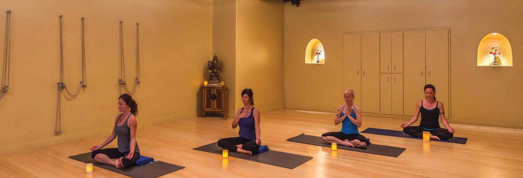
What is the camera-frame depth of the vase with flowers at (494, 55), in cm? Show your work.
Opposite edges: (493, 46), (497, 65)
Physical size across the line of sight ≈ 33.0 cm
Size in pixels = √((497 − 493)² + (65 − 46)²) = 19 px
Focal length ≈ 390 px
Distance from the camera = focal length × physical size ÷ size in pixels = 390 × 33.0 ÷ 19 = 677.4 cm
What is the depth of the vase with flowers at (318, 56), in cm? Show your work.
Opposite edges: (319, 48), (319, 63)
Physical size across the line of sight ≈ 31.7 cm
Size in pixels = 63 − 48 = 15 px
Distance from the camera = focal length × physical size ÷ size in pixels = 390 × 31.7 ÷ 15 = 824.2 cm
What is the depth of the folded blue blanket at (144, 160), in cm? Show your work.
Opposite edges: (134, 164), (154, 160)
Physical size across the line of sight ≈ 20.5 cm
Size in pixels = √((154 − 134)² + (164 − 160)²) = 20 px
Distance from the camera = focal length × physical size ÷ size in pixels = 390 × 20.5 ÷ 20 = 399.8 cm
